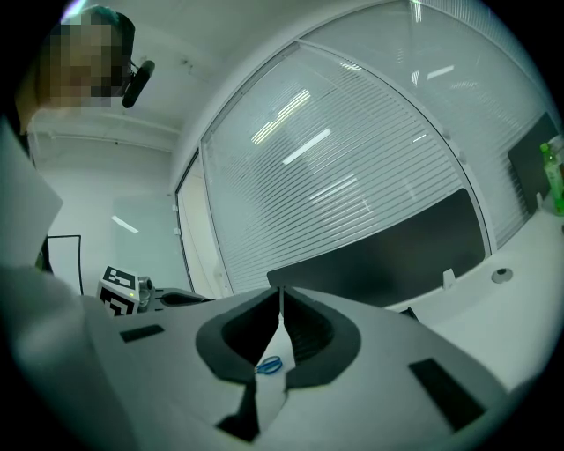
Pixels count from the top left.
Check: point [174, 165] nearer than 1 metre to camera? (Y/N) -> N
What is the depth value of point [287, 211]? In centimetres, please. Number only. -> 55.9
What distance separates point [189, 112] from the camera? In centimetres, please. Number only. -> 145.4
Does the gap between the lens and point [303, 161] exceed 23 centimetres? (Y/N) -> Y
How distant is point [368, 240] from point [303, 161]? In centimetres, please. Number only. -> 39.1
